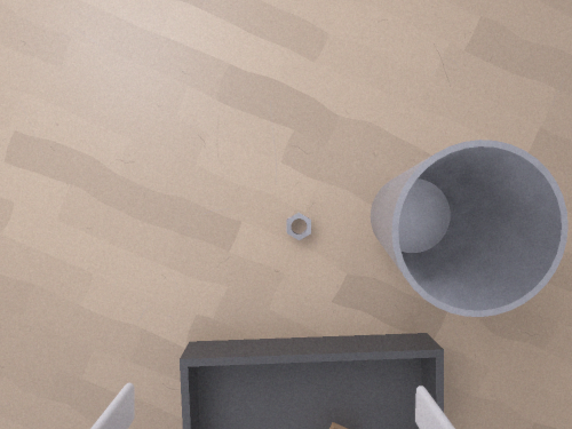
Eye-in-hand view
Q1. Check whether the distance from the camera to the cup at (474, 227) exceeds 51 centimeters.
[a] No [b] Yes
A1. a

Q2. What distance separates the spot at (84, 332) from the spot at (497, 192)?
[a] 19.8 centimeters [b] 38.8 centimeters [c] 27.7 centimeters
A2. c

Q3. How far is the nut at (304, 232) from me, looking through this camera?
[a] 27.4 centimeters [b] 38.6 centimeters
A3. a

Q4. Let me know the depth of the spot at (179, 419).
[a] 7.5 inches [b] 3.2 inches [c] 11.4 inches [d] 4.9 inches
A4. c

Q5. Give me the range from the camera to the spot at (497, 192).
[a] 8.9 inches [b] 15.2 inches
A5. a

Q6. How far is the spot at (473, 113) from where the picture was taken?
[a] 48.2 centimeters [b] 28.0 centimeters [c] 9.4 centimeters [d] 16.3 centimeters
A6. b

